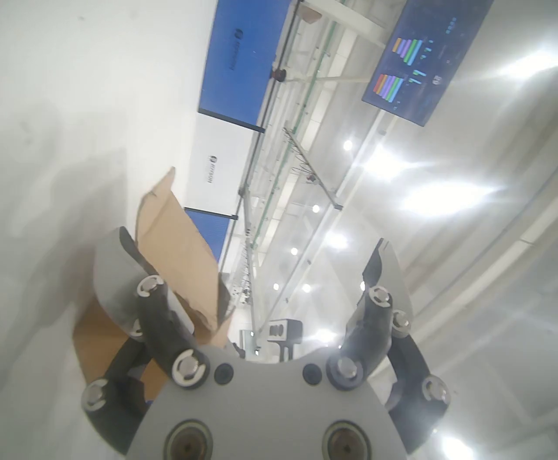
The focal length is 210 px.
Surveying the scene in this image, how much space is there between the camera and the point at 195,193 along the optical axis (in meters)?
3.125

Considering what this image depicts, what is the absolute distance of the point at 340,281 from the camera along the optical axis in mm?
5676

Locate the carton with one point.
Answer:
(178,243)

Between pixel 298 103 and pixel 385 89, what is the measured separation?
8.840 feet

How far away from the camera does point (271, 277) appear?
267.34 inches

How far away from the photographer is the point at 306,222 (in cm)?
595.7

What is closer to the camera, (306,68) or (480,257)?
(480,257)

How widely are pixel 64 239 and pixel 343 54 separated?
5347 millimetres

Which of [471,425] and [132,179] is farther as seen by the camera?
[471,425]

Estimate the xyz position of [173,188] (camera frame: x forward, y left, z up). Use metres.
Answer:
(0.362, 0.170, 0.073)

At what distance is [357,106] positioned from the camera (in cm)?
412.0

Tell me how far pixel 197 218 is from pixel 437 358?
536.5cm

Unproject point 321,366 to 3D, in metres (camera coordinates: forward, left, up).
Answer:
(0.061, -0.015, -0.041)

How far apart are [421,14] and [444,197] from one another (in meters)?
2.736

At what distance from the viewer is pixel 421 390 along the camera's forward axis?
0.207ft

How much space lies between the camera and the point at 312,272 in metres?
5.855

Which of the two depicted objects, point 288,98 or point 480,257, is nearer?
point 480,257

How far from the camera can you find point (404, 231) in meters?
4.298
